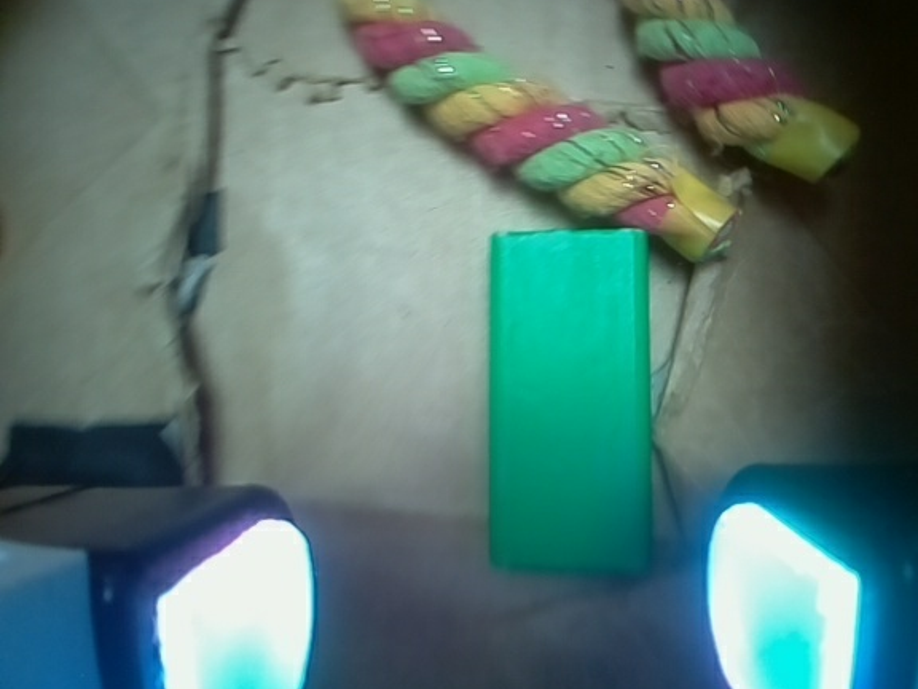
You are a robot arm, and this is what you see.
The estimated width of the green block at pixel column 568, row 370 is 2.9 cm.
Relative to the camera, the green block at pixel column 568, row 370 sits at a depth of 9.5 cm.
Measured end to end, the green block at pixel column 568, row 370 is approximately 6.1 cm.
